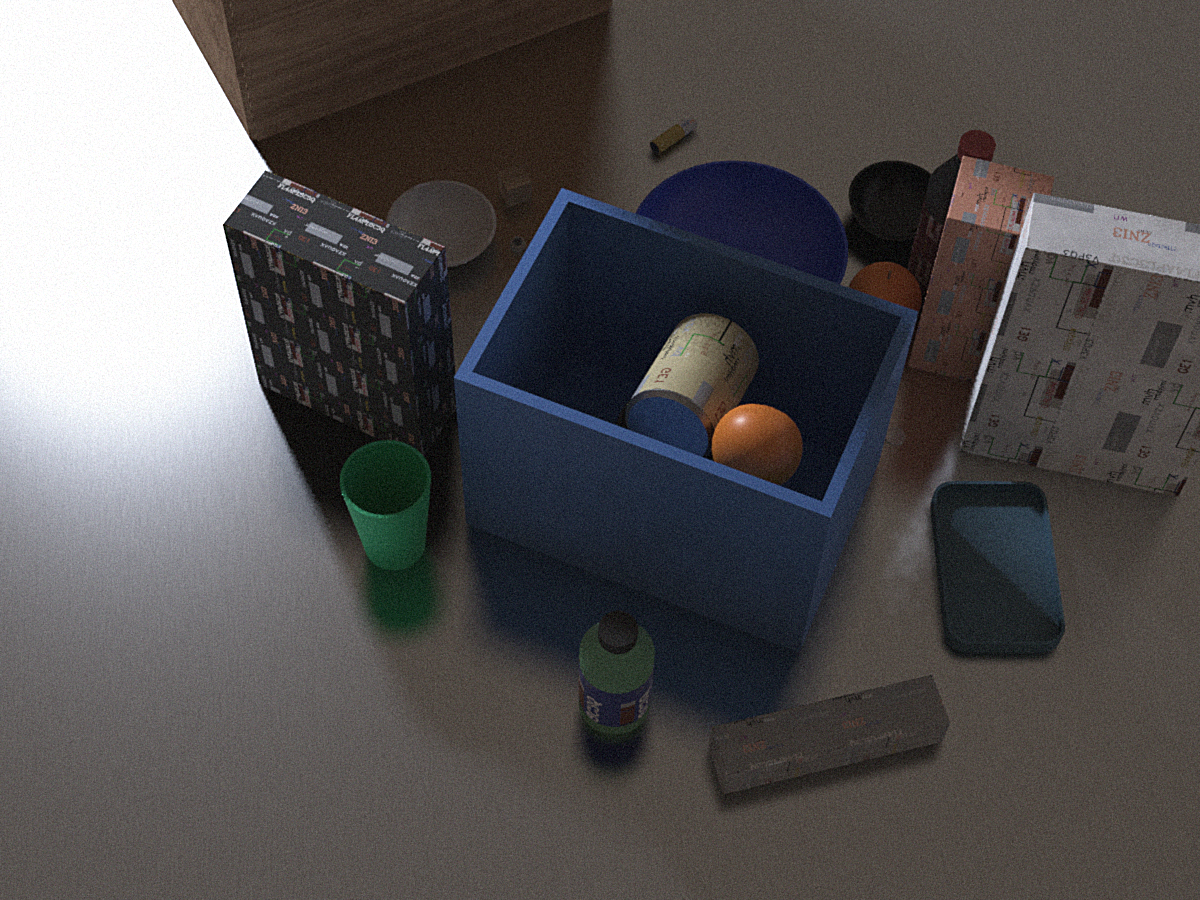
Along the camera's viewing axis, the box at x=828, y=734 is 5 feet out.
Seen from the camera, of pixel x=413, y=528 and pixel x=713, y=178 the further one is pixel x=713, y=178.
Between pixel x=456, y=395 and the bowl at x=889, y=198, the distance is 2 feet.
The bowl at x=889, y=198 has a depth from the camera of 6 feet.
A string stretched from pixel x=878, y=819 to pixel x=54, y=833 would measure 2 feet.
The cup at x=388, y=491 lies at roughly 5 feet from the camera.
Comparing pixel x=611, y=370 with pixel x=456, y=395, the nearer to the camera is pixel x=456, y=395.
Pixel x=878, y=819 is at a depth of 5 feet.
